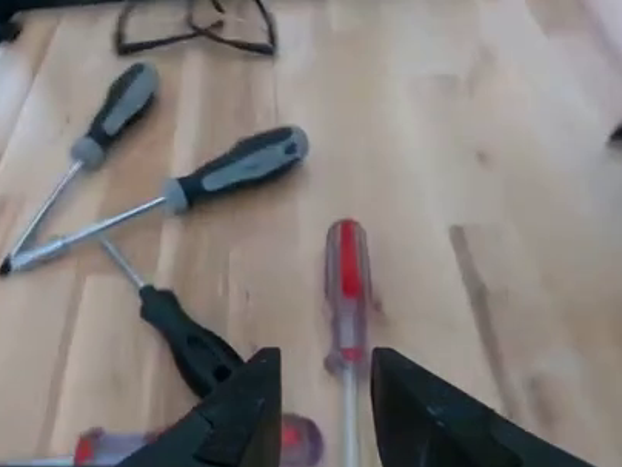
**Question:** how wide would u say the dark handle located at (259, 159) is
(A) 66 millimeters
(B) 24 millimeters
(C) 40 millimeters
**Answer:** (B) 24 millimeters

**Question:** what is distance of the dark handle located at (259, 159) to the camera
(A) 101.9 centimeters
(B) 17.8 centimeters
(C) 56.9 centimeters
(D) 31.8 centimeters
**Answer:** (D) 31.8 centimeters

